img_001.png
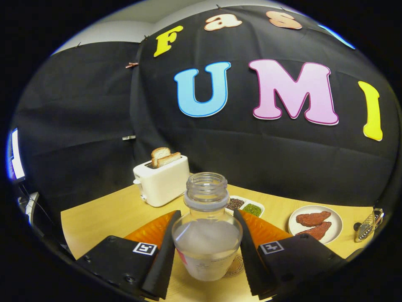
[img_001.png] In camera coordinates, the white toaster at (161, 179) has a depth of 44.5 cm.
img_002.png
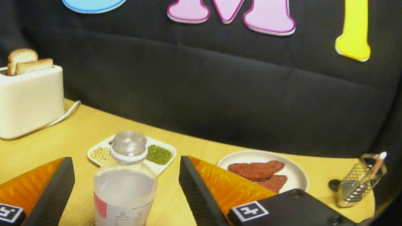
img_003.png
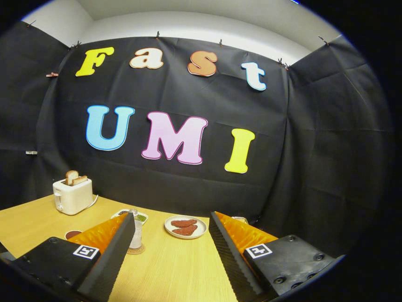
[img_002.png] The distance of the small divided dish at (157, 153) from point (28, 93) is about 32.3 cm.
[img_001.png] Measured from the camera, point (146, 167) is 45.3 cm away.
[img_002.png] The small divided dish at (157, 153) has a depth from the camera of 45.2 cm.
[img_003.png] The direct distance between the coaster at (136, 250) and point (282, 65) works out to 166.2 cm.
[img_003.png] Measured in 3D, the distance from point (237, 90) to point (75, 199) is 113.5 cm.
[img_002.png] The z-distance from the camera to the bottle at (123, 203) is 14.8 cm.
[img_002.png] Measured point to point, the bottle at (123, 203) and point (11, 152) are 36.1 cm apart.
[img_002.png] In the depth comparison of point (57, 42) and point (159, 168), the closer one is point (159, 168).
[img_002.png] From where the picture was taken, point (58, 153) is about 37.0 cm away.
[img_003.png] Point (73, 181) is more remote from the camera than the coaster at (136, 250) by 11.3 cm.
